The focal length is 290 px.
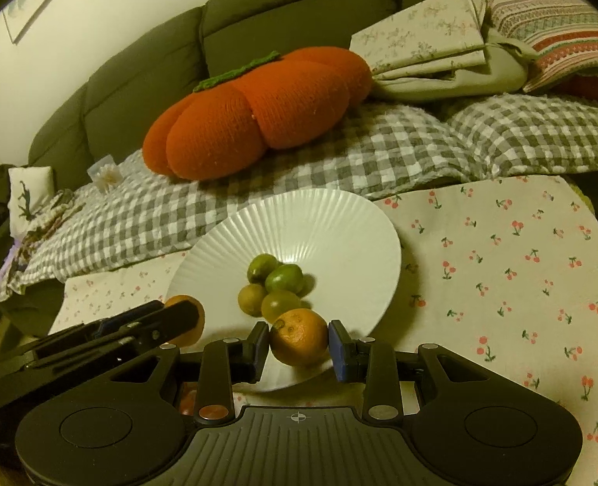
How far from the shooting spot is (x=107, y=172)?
0.549 m

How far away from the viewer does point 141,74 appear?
29.08 inches

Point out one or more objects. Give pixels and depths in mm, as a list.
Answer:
- white ribbed plate (337,231): 263 mm

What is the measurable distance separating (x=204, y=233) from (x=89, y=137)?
37.83 inches

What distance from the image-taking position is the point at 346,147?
33.1cm

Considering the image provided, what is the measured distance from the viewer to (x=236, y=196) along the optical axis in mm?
347

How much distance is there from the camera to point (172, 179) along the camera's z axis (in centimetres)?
40.9

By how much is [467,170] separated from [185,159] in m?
0.318

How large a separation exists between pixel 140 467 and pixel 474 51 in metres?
0.509

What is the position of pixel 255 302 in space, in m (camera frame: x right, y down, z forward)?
(-0.036, 0.049, 0.236)

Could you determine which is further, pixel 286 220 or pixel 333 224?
pixel 286 220

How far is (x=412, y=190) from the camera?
0.912ft

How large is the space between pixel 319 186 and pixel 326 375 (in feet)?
0.657

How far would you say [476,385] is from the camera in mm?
58

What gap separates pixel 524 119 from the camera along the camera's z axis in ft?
0.863

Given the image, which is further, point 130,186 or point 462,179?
point 130,186

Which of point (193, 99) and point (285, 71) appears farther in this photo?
point (193, 99)

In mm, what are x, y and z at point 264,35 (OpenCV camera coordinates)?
(-96, -576, 646)
